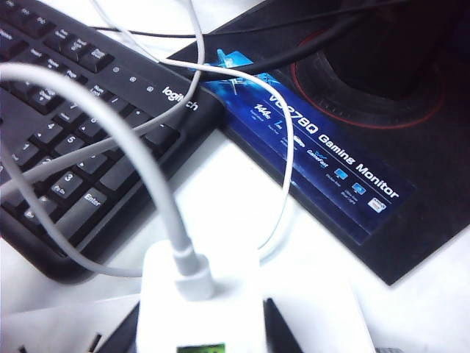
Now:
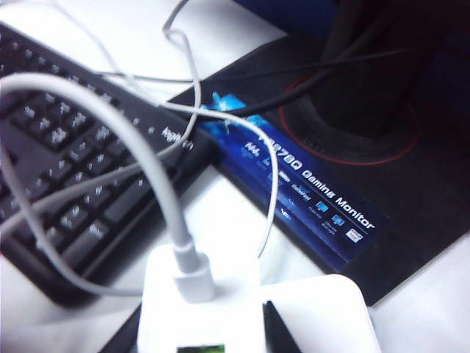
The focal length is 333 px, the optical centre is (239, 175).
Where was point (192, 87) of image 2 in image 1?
[195, 42]
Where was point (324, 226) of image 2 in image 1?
[343, 195]
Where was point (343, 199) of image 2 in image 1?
[364, 166]
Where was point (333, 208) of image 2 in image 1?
[354, 175]
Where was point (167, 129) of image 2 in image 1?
[167, 89]
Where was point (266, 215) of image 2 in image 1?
[280, 185]
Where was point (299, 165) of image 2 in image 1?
[315, 128]
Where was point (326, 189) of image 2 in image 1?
[345, 155]
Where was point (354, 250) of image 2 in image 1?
[377, 221]
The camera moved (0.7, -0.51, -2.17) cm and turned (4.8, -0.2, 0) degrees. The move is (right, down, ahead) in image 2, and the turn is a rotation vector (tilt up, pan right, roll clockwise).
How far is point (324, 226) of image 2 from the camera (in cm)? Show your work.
In image 1: (343, 195)
Lens distortion: small
Corrected for the turn = (343, 195) rotated by (-4.8, 0.2, 0) degrees = (345, 223)
Parallax in x = 345 − 324 = 21 px
Pixels from centre = 345 − 239 = 106 px
Depth = (focal length × move right − pixels from centre × move ahead) ÷ parallax = (333 × 0.7 − 106 × (-2.17)) ÷ 21 = (233.1 − (-230.02)) ÷ 21 = 463.12 ÷ 21 = 22.1 cm
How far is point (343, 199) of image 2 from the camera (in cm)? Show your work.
In image 1: (364, 166)
Lens distortion: small
Corrected for the turn = (364, 166) rotated by (-4.8, 0.2, 0) degrees = (365, 194)
Parallax in x = 365 − 343 = 22 px
Pixels from centre = 365 − 239 = 126 px
Depth = (focal length × move right − pixels from centre × move ahead) ÷ parallax = (333 × 0.7 − 126 × (-2.17)) ÷ 22 = (233.1 − (-273.42)) ÷ 22 = 506.52 ÷ 22 = 23.0 cm
